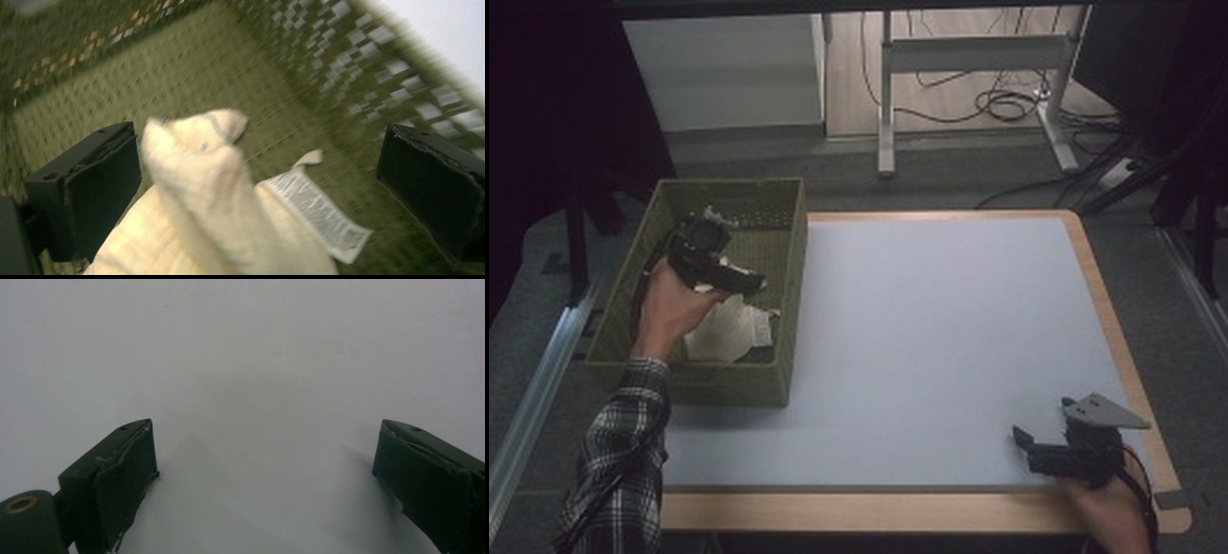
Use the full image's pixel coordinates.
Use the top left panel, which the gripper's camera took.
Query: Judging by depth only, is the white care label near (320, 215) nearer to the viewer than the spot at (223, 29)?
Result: Yes
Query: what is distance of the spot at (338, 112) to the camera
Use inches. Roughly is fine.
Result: 7 in.
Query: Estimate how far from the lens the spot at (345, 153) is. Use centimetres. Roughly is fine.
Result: Close to 20 cm.
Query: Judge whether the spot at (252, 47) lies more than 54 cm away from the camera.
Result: No
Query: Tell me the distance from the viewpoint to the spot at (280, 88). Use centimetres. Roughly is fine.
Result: Roughly 22 cm from the viewpoint.
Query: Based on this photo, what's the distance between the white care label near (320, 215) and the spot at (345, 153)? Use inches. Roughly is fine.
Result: About 2 in apart.
